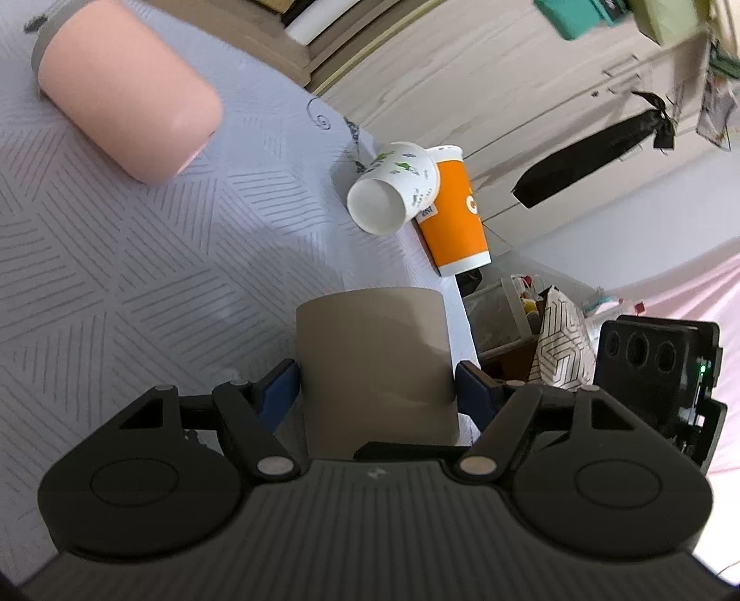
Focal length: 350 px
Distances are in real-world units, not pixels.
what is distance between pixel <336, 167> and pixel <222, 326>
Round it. 0.19 m
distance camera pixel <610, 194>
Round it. 1.08 m
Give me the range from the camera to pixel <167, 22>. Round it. 0.18 m
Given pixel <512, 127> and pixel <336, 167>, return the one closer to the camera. Pixel <336, 167>
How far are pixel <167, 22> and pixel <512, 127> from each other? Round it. 0.71 m
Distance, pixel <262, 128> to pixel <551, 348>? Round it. 0.65 m
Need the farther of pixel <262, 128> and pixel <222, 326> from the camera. Pixel <262, 128>
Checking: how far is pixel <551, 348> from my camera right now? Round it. 0.63 m
